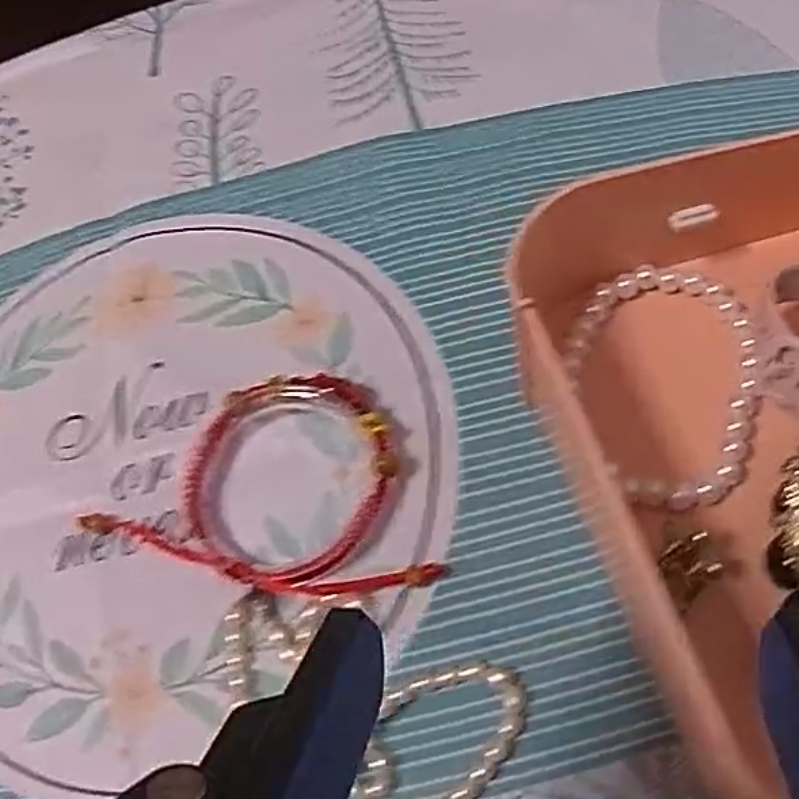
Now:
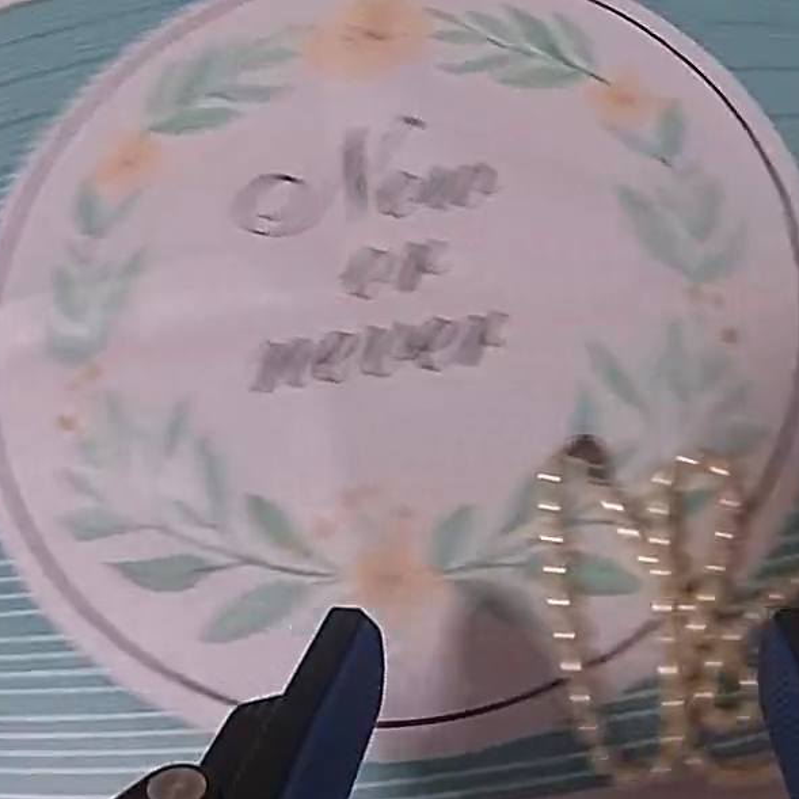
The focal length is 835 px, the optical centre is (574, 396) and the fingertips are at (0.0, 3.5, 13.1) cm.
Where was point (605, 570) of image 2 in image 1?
[272, 683]
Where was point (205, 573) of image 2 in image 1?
[29, 694]
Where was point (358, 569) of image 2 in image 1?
[116, 687]
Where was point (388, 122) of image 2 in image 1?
[142, 368]
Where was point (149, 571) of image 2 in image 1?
out of view
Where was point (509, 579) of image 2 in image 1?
[210, 692]
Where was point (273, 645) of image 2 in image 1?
[68, 741]
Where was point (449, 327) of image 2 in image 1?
[174, 515]
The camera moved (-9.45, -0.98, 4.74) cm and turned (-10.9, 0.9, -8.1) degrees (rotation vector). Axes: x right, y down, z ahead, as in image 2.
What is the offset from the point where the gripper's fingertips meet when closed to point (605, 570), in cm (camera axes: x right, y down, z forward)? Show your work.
In image 1: (272, 683)
Lens distortion: too large to triangulate
Estimated depth: about 16.0 cm
Right of the camera = (x - centre x) * depth / focal length = (605 - 574) * 16.0 / 835 = 0.6 cm
Down from the camera = (y - centre y) * depth / focal length = (570 - 396) * 16.0 / 835 = 3.3 cm
From the fingertips = (right, down, depth) - fingertips = (0.6, 3.3, 16.0) - (0.0, 3.5, 13.1) = (0.6, -0.2, 2.9) cm
Between the fingers? no
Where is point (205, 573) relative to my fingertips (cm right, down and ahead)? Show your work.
In image 1: (29, 694)
Lens distortion: too large to triangulate
Estimated depth: about 15.2 cm
Right of the camera: about -7.3 cm
Down from the camera: about 3.5 cm
From the fingertips = (right, down, depth) - fingertips = (-7.3, 3.5, 15.2) - (0.0, 3.5, 13.1) = (-7.3, 0.0, 2.1) cm
Between the fingers? no
